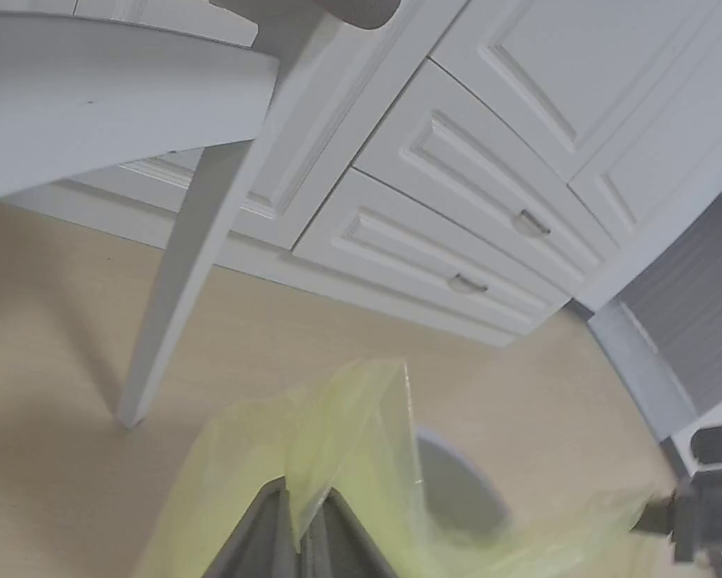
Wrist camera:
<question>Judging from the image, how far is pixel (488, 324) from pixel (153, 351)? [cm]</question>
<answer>88.0 cm</answer>
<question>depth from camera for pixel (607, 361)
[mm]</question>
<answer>2113 mm</answer>
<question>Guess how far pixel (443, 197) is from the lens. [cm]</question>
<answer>60.4 cm</answer>
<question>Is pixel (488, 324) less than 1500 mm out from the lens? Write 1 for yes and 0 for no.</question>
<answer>1</answer>
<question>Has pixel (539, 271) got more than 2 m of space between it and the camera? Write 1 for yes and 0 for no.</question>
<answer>0</answer>
